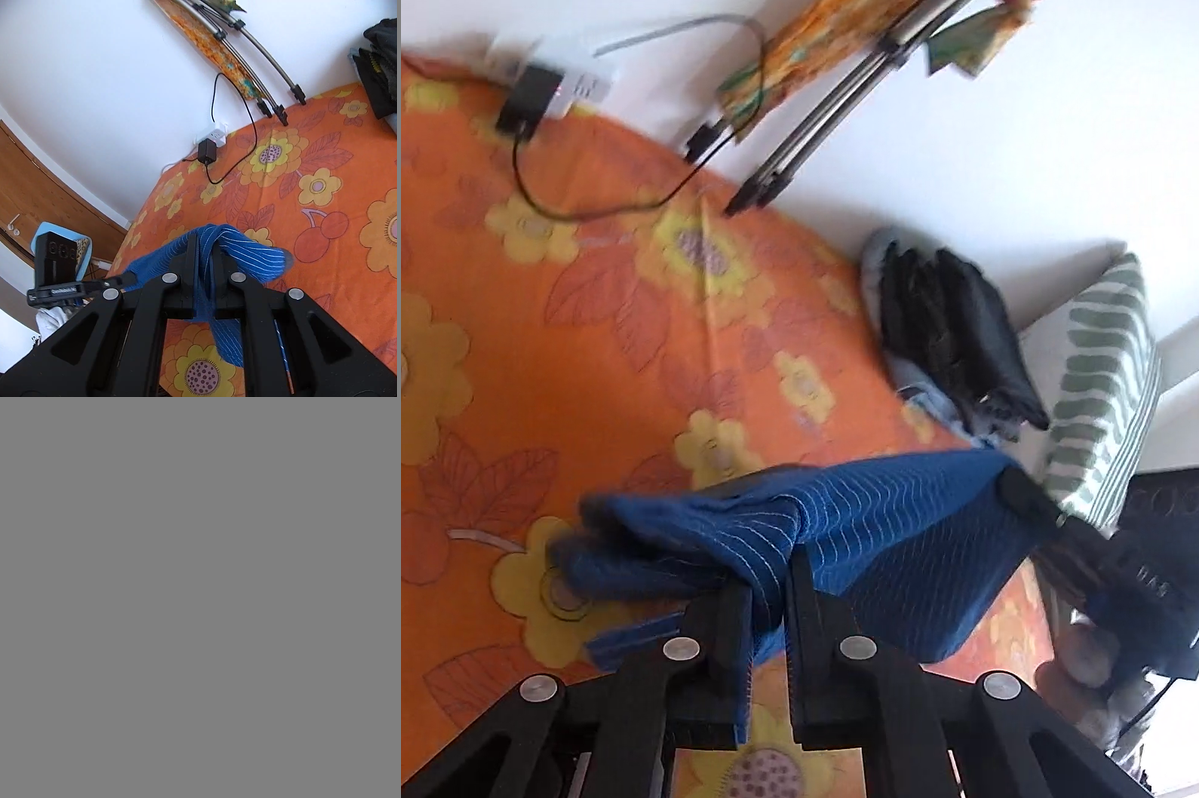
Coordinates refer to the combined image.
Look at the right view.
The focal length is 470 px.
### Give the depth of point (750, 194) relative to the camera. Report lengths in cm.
about 43.6 cm

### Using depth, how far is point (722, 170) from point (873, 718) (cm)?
about 55.8 cm

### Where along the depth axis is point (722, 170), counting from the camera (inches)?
about 19.8 in

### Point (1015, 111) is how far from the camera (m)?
about 0.471 m

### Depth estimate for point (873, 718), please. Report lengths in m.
about 0.060 m

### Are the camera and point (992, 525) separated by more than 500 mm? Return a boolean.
false

